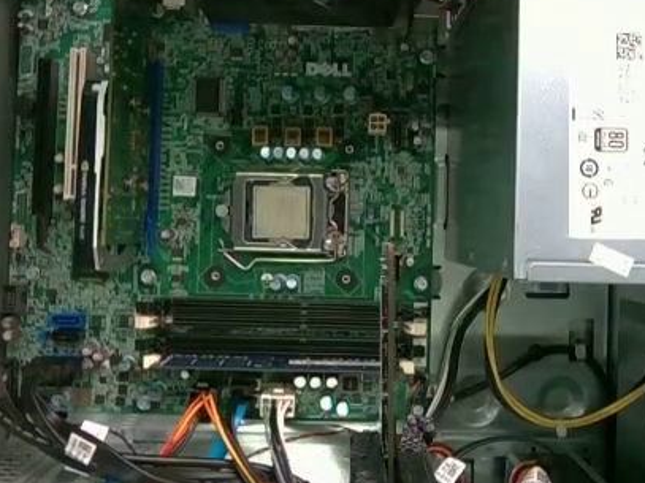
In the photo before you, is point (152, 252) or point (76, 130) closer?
point (76, 130)

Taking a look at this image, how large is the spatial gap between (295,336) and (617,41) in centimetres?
22.4

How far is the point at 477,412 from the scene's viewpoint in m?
0.370

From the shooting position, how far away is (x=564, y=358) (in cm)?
37.0

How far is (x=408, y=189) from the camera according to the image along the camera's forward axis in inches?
14.25

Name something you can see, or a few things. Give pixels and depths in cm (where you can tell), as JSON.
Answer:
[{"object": "ram", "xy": [393, 347]}, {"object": "blue stick", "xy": [263, 358], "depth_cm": 35.4}]

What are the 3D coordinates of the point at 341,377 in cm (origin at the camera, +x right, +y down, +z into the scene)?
(1.1, 7.7, 36.0)

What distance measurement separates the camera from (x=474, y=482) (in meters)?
0.369

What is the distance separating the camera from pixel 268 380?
1.173 ft

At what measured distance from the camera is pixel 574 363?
36.9 cm

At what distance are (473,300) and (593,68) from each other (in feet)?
0.541

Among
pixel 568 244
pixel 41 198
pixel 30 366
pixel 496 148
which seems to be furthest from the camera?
pixel 41 198

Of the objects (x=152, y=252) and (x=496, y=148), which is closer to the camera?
(x=496, y=148)

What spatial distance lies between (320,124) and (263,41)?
5.9 cm

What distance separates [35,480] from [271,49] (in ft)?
0.847

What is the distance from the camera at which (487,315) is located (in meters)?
0.339

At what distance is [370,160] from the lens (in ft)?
1.184

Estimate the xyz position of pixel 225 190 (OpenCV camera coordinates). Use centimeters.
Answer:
(-5.5, -2.9, 36.3)
